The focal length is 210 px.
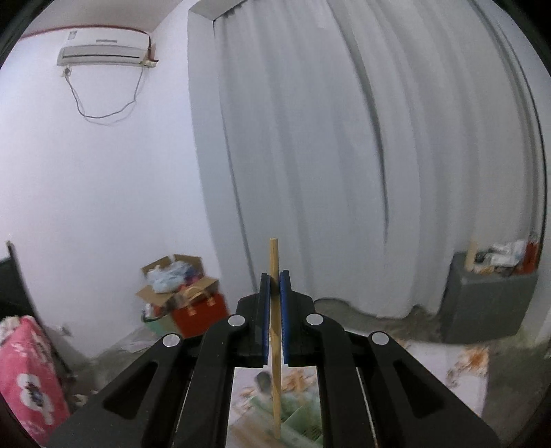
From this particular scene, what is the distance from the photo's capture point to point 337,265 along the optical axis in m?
1.232

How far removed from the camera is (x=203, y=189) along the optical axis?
3.997ft

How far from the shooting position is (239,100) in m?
1.222

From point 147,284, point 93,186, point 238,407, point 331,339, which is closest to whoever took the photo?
point 331,339

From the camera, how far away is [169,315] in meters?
1.166

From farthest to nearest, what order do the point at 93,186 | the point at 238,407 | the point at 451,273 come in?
the point at 93,186, the point at 451,273, the point at 238,407

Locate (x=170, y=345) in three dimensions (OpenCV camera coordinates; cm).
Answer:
(-3.8, 4.3, 6.3)

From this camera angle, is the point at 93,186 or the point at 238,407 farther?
the point at 93,186

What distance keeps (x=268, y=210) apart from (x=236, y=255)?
1.263 ft

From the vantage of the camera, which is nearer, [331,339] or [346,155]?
[331,339]

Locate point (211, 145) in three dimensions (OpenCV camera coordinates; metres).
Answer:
(-0.395, -0.530, 1.255)

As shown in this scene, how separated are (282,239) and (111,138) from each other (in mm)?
1487

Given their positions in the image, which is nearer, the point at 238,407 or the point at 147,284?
the point at 238,407

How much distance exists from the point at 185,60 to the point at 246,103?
1.842 feet

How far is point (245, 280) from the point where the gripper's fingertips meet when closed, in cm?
145.6

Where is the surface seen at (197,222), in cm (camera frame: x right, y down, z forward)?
(-48.5, -3.5, 130.5)

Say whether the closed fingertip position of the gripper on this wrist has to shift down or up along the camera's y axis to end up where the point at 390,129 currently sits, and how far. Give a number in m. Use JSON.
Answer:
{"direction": "up", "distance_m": 0.504}

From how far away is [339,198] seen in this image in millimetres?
1116

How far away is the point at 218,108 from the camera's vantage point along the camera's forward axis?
126.8 centimetres

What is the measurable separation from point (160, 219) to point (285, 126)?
1.175 metres

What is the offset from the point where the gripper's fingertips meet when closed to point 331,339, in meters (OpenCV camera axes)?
(0.020, 0.003, -0.063)

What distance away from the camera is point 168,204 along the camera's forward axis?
1423 millimetres

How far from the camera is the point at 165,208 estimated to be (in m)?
1.454

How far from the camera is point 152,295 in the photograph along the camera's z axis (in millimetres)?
1198

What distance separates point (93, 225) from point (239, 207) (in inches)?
43.33

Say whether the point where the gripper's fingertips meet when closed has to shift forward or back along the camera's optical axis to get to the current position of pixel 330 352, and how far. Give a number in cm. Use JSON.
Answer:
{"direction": "back", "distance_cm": 7.0}

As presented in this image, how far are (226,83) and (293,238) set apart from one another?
118.8cm
